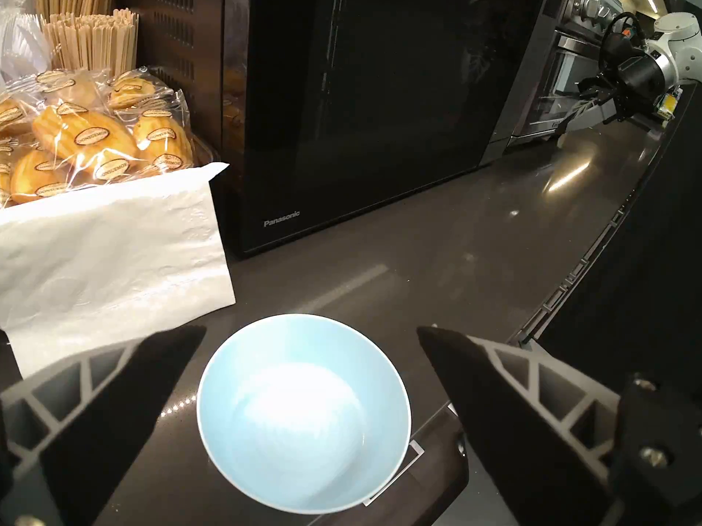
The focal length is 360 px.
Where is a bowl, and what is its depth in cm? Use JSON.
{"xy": [304, 415], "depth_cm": 22.8}
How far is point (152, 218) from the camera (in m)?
0.22
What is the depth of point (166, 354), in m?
0.09
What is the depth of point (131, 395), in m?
0.08
